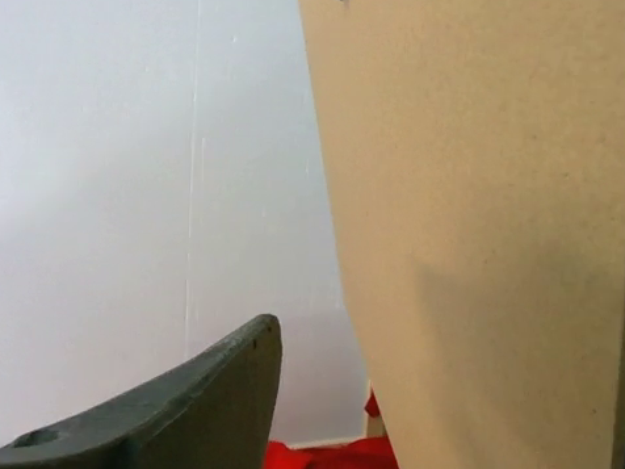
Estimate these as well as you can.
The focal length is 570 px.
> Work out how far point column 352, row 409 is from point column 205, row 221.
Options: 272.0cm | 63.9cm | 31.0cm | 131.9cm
31.0cm
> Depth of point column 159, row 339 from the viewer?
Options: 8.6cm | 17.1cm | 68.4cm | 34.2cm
68.4cm
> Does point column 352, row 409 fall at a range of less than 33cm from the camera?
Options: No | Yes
No
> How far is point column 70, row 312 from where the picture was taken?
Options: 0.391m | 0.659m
0.659m
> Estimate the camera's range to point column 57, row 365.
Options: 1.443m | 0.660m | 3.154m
0.660m
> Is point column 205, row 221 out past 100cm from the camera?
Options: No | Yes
No
